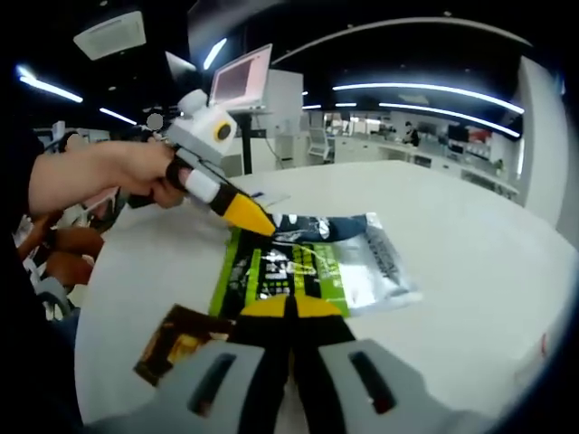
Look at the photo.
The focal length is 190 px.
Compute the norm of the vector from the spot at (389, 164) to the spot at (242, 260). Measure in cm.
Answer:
78.8 cm.
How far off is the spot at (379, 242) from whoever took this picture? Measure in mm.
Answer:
195 mm.
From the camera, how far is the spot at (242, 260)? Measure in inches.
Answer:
6.7 in.
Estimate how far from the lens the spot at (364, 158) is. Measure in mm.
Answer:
2490 mm.
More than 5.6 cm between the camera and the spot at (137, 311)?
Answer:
Yep.
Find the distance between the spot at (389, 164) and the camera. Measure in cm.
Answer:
73.1 cm.
